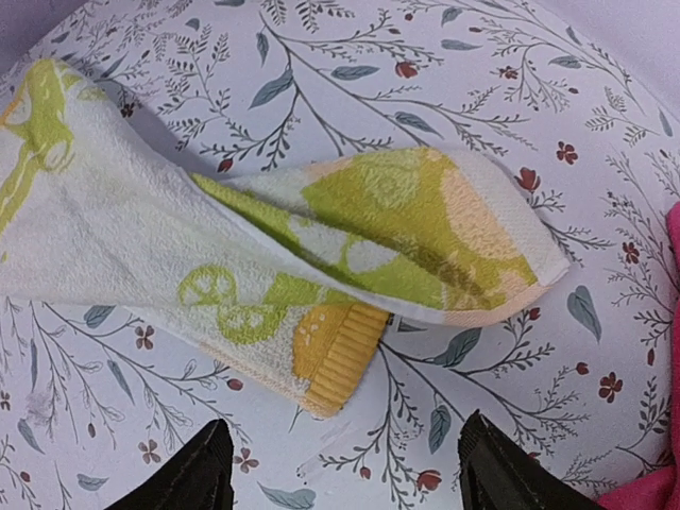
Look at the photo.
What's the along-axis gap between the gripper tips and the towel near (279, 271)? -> 3.2 inches
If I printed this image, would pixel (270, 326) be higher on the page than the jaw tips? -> yes
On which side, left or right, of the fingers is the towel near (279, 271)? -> left
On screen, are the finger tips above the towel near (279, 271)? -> no
